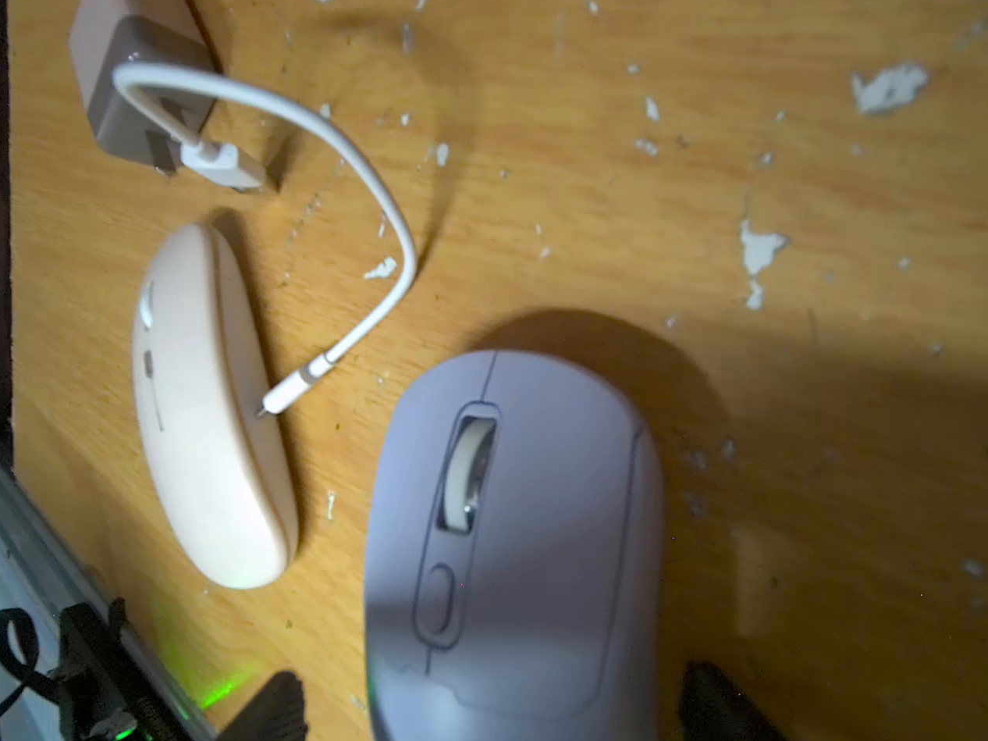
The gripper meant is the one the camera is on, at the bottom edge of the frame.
The sideways correction needed to align the end effector with the wireless mouse seen at <218, 468> is 0.082 m to the left.
The remaining forward travel before the fingers are even with the wireless mouse seen at <218, 468> is 0.065 m.
In the end effector frame, the vertical misalignment between the approach axis and the wireless mouse seen at <218, 468> is 0.003 m up.
